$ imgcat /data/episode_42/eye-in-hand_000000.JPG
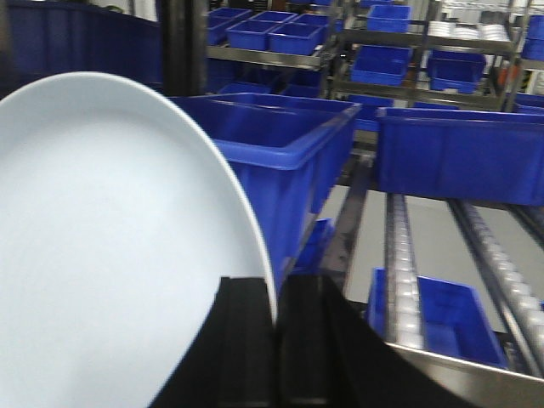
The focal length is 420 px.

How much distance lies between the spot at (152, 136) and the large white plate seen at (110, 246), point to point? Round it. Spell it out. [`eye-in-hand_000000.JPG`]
four centimetres
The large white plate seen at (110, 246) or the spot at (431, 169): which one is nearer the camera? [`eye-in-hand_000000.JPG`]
the large white plate seen at (110, 246)
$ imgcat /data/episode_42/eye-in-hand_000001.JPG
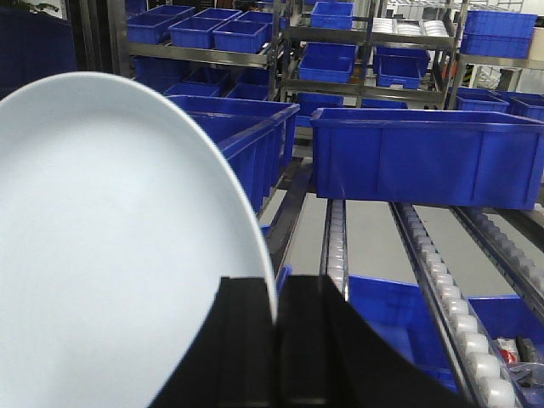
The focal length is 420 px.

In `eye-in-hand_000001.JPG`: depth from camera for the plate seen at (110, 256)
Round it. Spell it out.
fifteen centimetres
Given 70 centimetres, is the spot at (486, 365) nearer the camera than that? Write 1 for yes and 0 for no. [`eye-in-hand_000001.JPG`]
1
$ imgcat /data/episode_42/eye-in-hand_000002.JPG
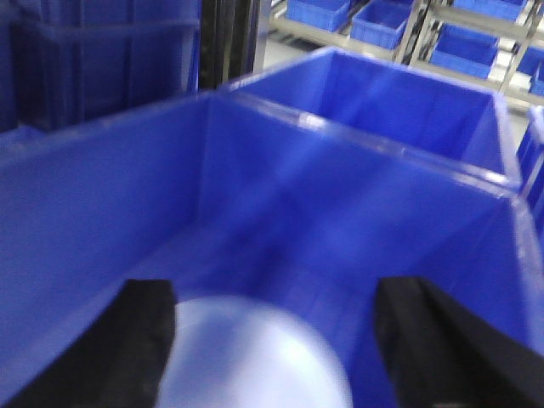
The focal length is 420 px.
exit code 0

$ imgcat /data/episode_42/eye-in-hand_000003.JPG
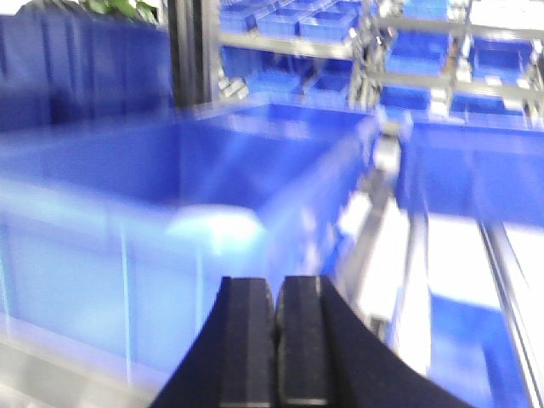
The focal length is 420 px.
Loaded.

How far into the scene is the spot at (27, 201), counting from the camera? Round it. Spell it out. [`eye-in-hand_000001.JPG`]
seventeen centimetres
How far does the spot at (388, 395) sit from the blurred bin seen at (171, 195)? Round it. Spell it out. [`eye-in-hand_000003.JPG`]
seventy-two centimetres
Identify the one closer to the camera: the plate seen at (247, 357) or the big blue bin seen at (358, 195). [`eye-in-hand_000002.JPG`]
the plate
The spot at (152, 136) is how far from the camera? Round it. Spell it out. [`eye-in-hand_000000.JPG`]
fourteen centimetres
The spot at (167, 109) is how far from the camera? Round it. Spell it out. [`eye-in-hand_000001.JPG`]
fifteen centimetres
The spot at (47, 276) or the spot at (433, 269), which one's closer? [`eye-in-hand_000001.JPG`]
the spot at (47, 276)
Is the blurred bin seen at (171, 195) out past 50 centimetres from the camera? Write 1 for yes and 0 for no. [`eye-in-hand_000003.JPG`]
1
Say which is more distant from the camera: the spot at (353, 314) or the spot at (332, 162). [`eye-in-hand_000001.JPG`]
the spot at (332, 162)
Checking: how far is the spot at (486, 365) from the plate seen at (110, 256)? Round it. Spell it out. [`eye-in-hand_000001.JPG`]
thirty-seven centimetres
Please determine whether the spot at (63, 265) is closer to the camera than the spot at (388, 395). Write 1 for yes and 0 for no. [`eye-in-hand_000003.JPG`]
0
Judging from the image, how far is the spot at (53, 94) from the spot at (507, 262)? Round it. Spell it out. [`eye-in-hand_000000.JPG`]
sixty-five centimetres
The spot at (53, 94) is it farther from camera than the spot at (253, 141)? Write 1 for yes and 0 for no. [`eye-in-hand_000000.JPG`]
0
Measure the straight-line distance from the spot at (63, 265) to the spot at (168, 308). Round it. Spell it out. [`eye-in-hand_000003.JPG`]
nine centimetres
